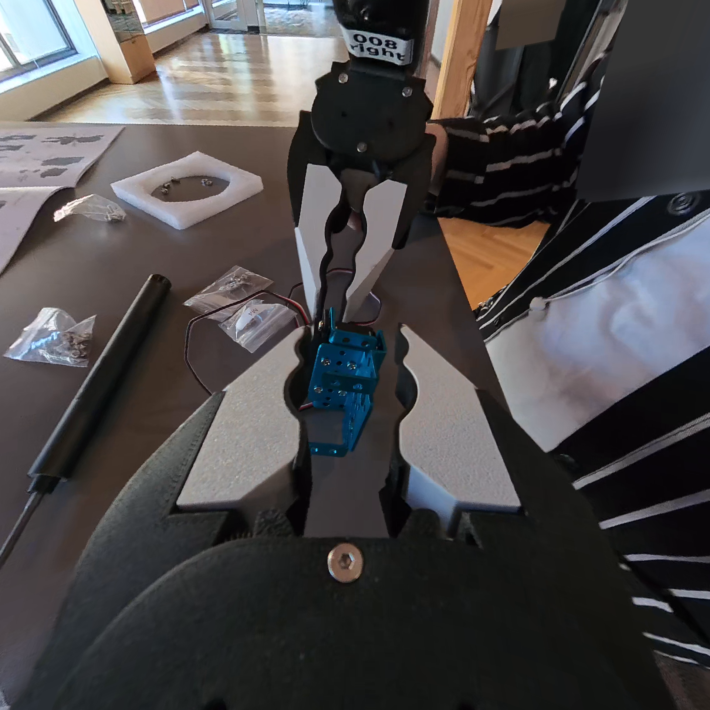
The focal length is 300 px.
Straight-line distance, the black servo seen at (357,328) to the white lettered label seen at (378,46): 152 mm.
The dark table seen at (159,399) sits 188 mm from the camera.
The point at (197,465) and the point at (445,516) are 58 mm apart.
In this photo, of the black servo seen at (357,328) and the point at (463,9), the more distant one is the point at (463,9).
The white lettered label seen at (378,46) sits 160 mm from the camera.
